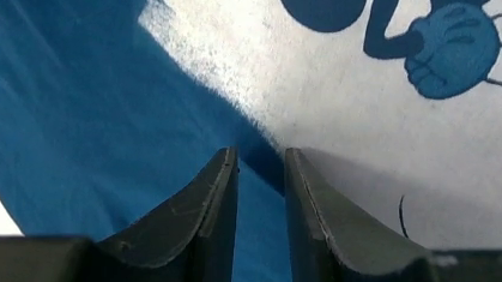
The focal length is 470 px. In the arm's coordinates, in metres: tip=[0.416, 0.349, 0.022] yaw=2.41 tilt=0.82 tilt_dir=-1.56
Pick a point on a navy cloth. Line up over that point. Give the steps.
Navy cloth: pixel (83, 124)
Going straight down, the gripper lands at: (272, 151)
Error right in the picture: about -0.105 m
Error up in the picture: about -0.013 m (measured in the arm's xy plane; from this camera angle, the point appears above the landing spot)
Picture right, in the arm's axes = (cos(yaw), sin(yaw)) = (cos(2.41), sin(2.41)) = (-0.744, 0.668)
Picture up, in the arm's axes = (-sin(yaw), cos(yaw)) = (-0.668, -0.744)
Move = error right * picture right + error up * picture up = -0.105 * (-0.744, 0.668) + (-0.013) * (-0.668, -0.744) = (0.087, -0.060) m
Goal = tip + move = (0.416, 0.349) + (0.087, -0.060) = (0.503, 0.289) m
Distance to move = sqrt(0.087^2 + (-0.060)^2) = 0.106 m
Lined up before the move (within 0.02 m)? 0.106 >= 0.02, so no
